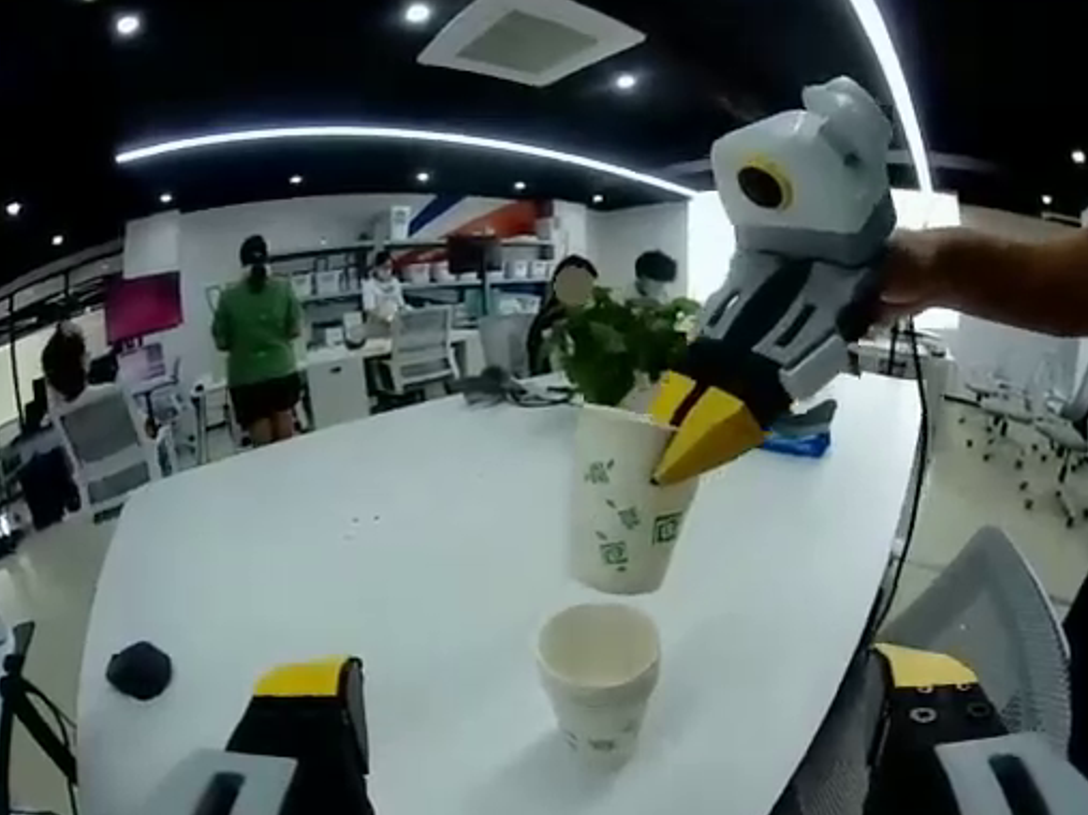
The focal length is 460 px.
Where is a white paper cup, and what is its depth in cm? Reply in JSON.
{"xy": [597, 650], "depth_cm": 24.8}
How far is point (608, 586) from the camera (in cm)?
21.4
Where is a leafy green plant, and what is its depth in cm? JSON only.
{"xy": [608, 342], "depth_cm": 83.1}
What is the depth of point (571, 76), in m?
2.841
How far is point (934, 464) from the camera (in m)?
2.799
